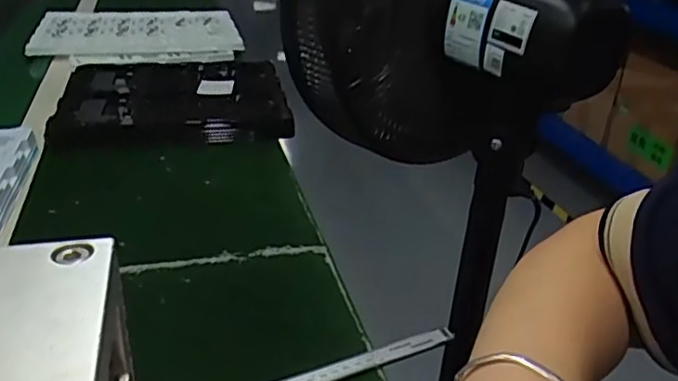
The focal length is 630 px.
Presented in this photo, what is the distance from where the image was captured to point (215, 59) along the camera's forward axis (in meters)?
1.14

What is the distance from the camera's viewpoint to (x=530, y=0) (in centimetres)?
49.4

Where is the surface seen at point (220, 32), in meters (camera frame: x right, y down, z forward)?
(-0.232, -0.308, 1.228)

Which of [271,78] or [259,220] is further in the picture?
[271,78]

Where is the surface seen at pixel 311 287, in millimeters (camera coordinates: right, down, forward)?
(-25, 89, 572)

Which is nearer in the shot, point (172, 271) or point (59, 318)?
point (59, 318)

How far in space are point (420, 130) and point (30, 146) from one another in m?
0.45

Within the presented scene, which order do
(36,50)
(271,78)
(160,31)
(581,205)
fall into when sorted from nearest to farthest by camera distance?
(271,78) < (36,50) < (160,31) < (581,205)

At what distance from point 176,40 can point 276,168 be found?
0.54 meters

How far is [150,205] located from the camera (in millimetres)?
687

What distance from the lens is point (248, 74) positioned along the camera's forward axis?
1.00m

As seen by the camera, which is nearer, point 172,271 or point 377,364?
point 377,364

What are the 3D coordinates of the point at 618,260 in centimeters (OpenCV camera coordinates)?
(15.2, 3.8, 34.2)

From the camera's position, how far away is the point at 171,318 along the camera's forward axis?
52.8 cm

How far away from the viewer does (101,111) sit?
2.773ft

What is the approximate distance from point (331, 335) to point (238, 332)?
0.265ft

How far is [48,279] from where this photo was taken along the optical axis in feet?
0.49

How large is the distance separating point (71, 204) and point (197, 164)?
15.4cm

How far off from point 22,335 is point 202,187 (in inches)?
23.26

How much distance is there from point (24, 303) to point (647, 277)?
29.7cm

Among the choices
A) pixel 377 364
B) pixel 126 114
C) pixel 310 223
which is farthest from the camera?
pixel 126 114

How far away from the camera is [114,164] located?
0.74 metres

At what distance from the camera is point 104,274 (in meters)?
0.15
